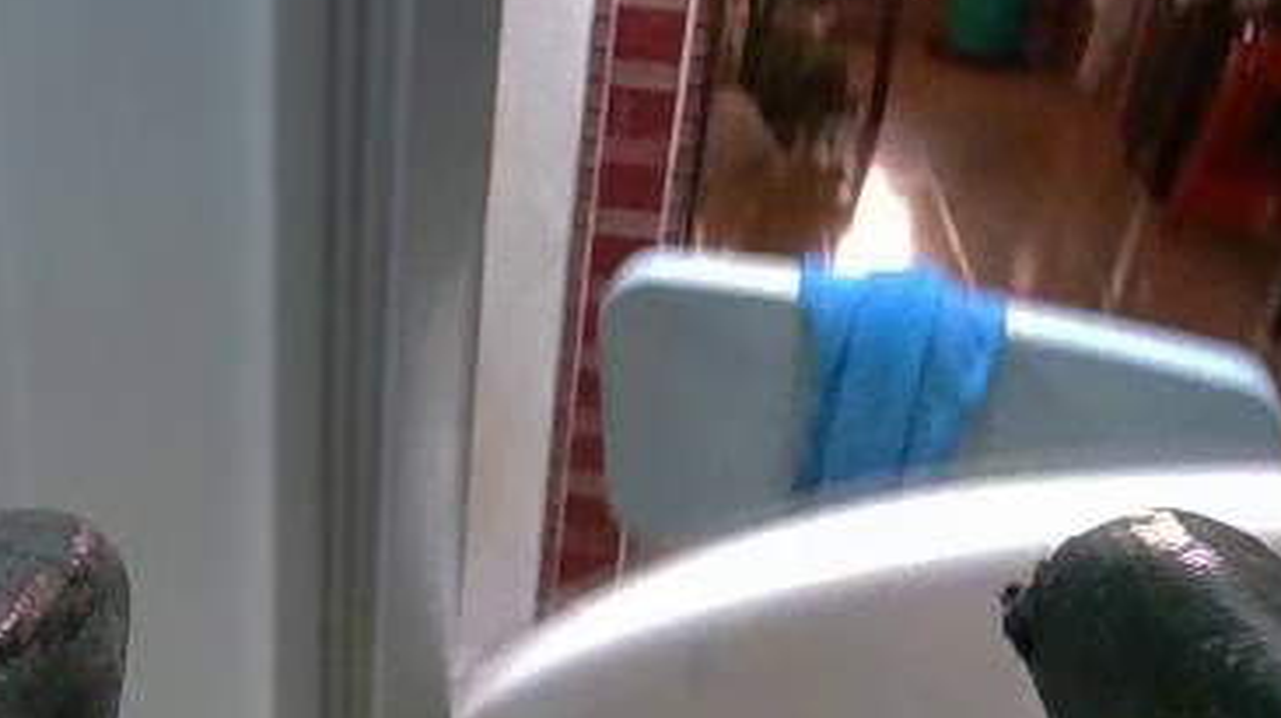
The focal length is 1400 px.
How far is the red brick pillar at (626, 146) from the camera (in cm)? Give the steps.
Physical size ≈ 7.4 cm
Edges: (587, 142), (698, 154)
Size in the image = √((698 - 587)² + (154 - 142)²) = 112 px
Distance = focal length × physical size / size in the image = 1400 × 7.4 / 112 = 92.5 cm
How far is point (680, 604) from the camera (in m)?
0.278
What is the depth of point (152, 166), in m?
0.256
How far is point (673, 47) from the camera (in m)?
0.898
